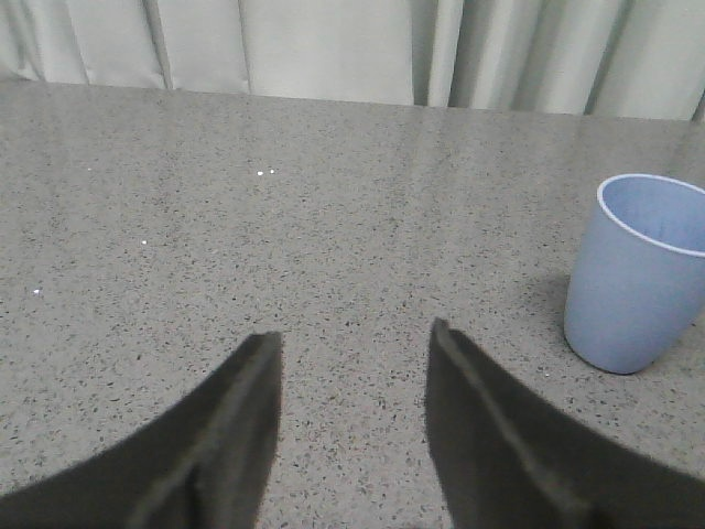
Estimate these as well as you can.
camera depth of point <461, 364> - 97 millimeters
depth to point <213, 284> - 373 millimeters
point <614, 510> z distance from camera - 59 millimeters
farther from camera (point <432, 416> vs point <405, 378>) - Point <405, 378>
d(point <461, 364>, point <539, 476>) - 31 millimeters
depth of point <539, 476> - 67 millimeters
